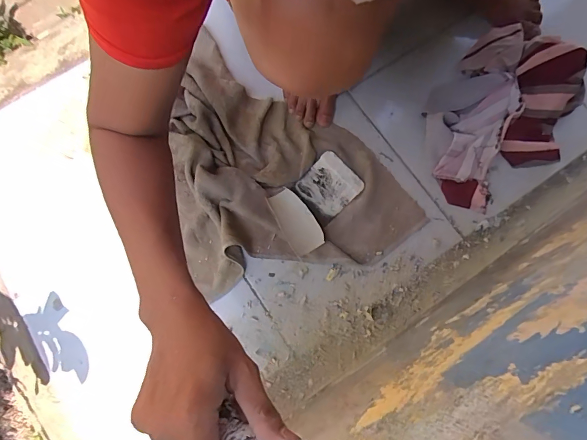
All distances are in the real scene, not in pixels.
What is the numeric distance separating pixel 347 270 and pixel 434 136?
9.60 inches

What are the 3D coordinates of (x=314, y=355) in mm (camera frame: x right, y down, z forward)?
(29, 190, 526)

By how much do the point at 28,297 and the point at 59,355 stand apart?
99 millimetres

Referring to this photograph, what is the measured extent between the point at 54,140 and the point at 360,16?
603 mm

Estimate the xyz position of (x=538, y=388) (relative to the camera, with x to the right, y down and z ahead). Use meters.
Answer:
(0.136, 0.094, 0.209)

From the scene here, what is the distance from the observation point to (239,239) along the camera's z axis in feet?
1.782

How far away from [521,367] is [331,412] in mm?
225

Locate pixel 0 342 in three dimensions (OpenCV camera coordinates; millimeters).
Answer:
(-441, 184, 566)

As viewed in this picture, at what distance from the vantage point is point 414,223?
0.563 meters

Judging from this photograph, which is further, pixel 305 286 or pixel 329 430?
pixel 305 286

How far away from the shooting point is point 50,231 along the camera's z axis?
26.42 inches

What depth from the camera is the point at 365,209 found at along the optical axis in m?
0.564

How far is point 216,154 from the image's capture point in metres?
0.575

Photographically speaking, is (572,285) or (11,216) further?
(11,216)

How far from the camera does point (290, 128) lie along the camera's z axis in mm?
599

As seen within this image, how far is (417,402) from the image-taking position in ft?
0.946

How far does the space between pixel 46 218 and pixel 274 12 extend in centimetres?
61.6

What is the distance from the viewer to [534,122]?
22.49 inches

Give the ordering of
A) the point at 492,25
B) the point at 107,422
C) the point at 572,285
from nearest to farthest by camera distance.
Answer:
the point at 572,285
the point at 107,422
the point at 492,25

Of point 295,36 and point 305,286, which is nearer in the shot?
point 295,36

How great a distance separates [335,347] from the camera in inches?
20.68

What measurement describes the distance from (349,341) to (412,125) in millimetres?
360

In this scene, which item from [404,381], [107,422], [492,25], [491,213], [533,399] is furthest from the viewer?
[492,25]
